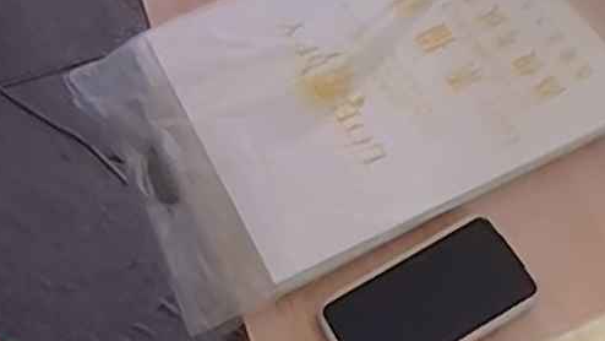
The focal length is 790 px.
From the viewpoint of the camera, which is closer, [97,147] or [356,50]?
[356,50]

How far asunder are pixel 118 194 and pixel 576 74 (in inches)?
38.92

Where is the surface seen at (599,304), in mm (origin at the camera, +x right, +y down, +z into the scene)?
(234, 106, 635)

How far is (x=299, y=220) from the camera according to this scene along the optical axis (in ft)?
2.08

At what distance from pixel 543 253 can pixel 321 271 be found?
0.18m

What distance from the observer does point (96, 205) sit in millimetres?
1488

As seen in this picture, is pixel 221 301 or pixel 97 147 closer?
pixel 221 301

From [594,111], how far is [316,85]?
24.0 cm

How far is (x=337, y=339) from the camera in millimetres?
616

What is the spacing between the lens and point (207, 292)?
2.044ft

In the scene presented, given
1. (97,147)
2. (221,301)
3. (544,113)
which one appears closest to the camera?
(221,301)

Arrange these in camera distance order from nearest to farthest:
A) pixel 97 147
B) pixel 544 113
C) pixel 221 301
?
pixel 221 301 < pixel 544 113 < pixel 97 147

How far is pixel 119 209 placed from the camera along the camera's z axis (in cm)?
147.2

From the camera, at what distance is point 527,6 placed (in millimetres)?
730

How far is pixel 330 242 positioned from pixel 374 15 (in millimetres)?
221

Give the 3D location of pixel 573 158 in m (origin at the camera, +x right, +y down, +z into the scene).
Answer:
(0.231, -0.010, 0.682)

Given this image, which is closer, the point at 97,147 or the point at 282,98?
the point at 282,98

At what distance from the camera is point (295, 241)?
62.6cm

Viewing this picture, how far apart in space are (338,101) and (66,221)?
949mm

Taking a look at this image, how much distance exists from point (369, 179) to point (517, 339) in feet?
0.55

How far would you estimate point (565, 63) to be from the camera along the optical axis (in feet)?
2.32

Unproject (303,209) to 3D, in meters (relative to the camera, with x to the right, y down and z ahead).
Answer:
(0.000, 0.031, 0.637)

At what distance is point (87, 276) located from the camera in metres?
1.47
